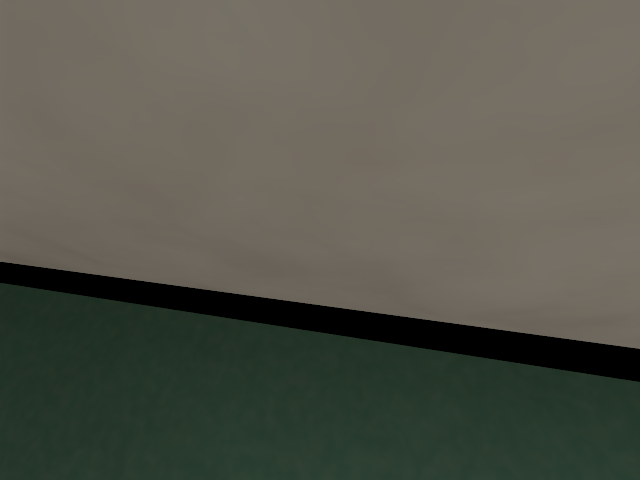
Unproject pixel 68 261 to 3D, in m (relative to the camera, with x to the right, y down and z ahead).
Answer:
(-1.018, 0.087, 1.176)

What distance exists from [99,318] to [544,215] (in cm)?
152.3

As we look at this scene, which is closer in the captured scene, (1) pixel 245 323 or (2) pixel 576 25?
(2) pixel 576 25

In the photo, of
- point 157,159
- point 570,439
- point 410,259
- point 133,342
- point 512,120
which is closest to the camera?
point 512,120

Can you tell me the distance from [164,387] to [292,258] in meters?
0.771

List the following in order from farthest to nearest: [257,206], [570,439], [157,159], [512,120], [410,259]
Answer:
[570,439] → [410,259] → [257,206] → [157,159] → [512,120]

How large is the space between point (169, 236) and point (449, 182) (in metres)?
0.655

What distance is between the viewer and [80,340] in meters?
1.183

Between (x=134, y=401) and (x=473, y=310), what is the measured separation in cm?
119.6

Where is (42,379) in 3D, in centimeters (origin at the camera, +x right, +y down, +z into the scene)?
(-107.9, 54.2, 113.0)

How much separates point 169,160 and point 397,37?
0.361m

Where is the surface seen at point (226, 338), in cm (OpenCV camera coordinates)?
(-35.6, 37.5, 110.6)

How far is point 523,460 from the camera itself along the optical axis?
32.74 inches

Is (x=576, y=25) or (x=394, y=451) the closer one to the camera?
(x=576, y=25)

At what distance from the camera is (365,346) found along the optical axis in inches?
40.44

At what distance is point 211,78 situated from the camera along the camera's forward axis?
0.993 feet

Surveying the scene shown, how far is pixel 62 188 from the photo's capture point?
59.2 centimetres

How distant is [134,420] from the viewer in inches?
40.08

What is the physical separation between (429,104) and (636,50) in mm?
147

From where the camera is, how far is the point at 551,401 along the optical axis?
2.904 feet

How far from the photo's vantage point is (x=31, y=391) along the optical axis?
43.85 inches

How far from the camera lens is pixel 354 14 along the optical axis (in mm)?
229

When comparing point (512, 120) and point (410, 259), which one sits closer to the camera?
point (512, 120)
